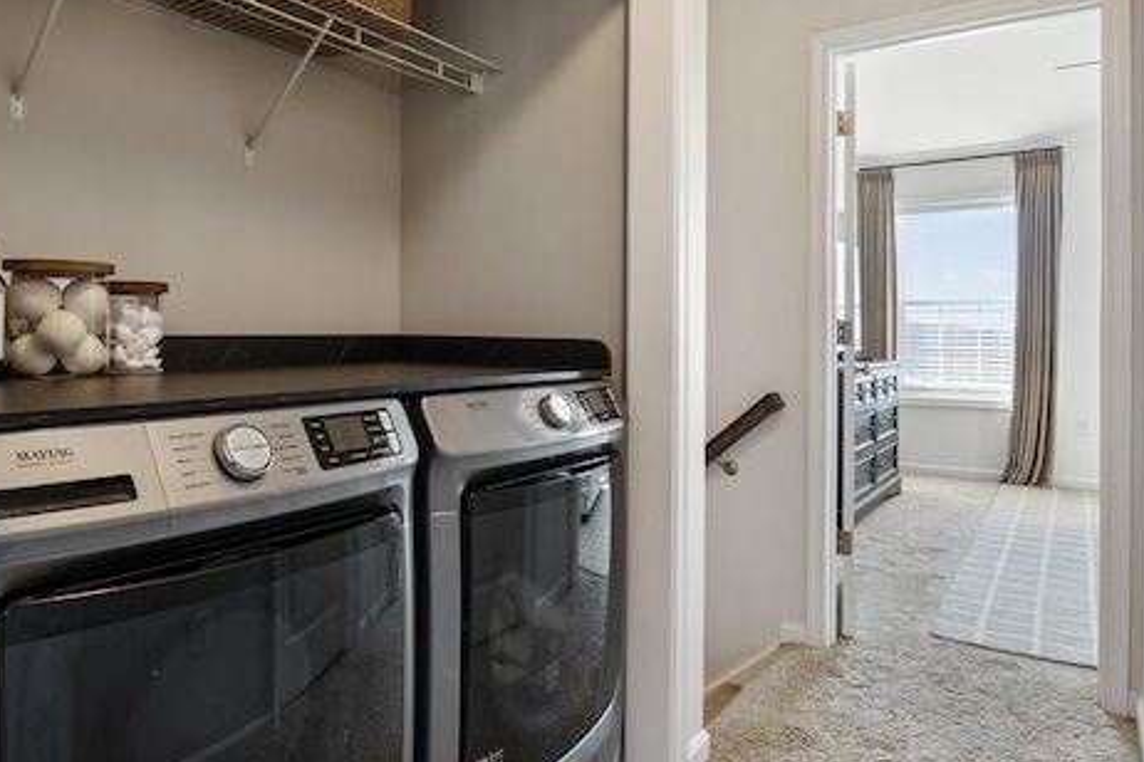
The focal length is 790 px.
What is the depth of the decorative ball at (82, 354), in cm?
129.6
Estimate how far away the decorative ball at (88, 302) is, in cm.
134.0
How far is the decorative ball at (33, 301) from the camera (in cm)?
129.4
